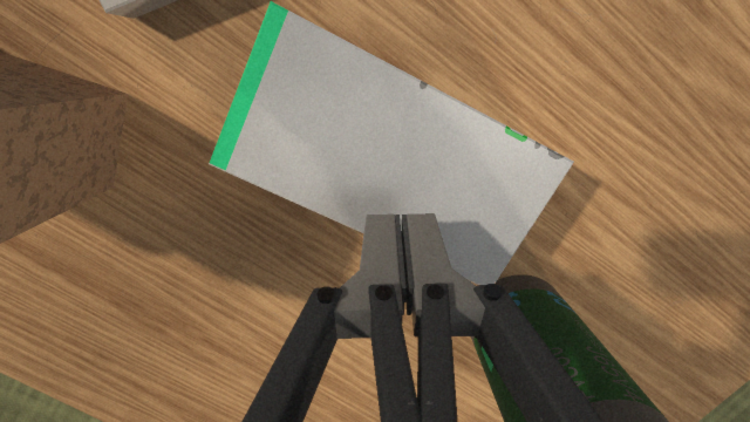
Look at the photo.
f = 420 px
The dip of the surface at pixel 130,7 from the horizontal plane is 88°.
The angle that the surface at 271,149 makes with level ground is 0°.
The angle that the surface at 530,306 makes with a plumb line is 0°.
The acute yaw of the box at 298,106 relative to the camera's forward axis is 59°.
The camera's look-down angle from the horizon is 71°.
